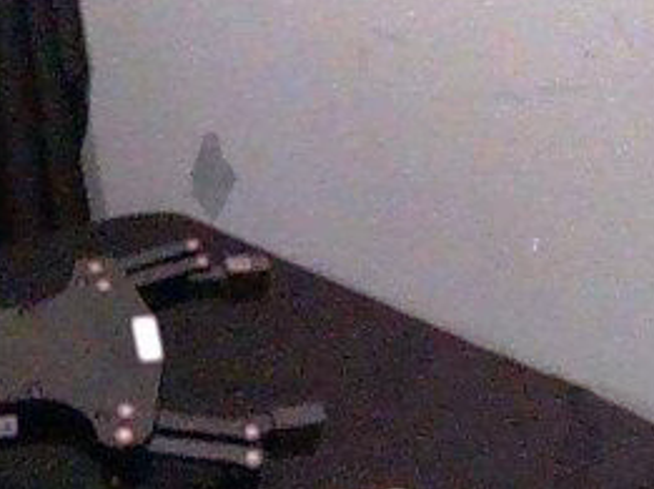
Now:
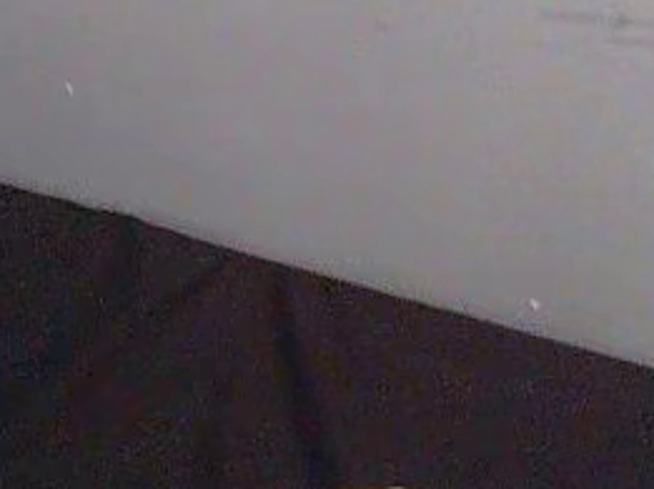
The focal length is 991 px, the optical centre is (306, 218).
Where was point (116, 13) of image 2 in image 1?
[608, 174]
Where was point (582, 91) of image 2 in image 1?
out of view
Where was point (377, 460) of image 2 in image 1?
out of view
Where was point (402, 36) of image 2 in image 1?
out of view
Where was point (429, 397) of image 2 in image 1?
out of view
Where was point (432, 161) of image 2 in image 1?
out of view
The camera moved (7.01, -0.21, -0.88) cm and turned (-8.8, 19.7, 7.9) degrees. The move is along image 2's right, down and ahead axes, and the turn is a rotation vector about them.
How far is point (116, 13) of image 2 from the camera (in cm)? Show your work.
Match in image 1: (608, 174)
Lens distortion: small
Corrected for the turn = (608, 174) rotated by (8.8, -19.7, -7.9) degrees = (242, 6)
Disparity in x = 242 − 116 = 126 px
Pixels from centre = 242 − 306 = -64 px
Depth = (focal length × move right − pixels from centre × move ahead) / disparity = (991 × 7.01 − (-64) × (-0.88)) / 126 = (6946.91 − 56.32) / 126 = 6890.59 / 126 = 54.7 cm
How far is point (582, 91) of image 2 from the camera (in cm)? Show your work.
Match in image 1: out of view, so can't triangulate
Estimated depth ≈ 42.6 cm
